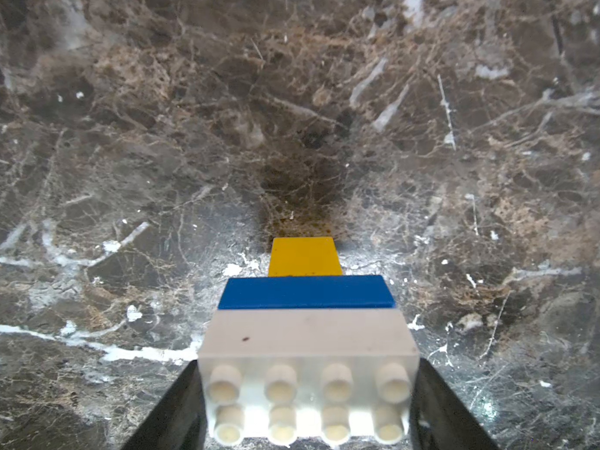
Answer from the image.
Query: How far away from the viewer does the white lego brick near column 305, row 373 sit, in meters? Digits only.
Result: 0.084
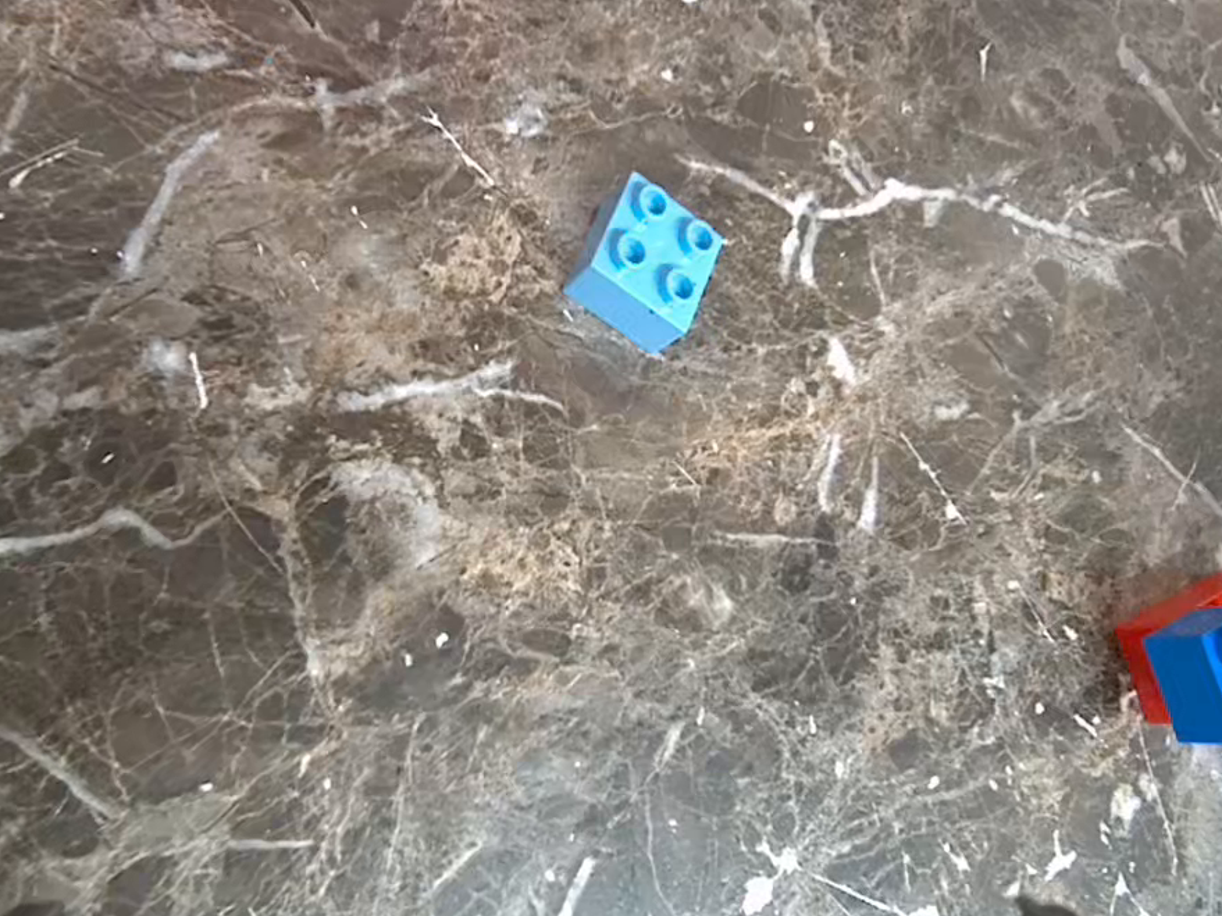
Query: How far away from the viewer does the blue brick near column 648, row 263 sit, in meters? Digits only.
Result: 0.251
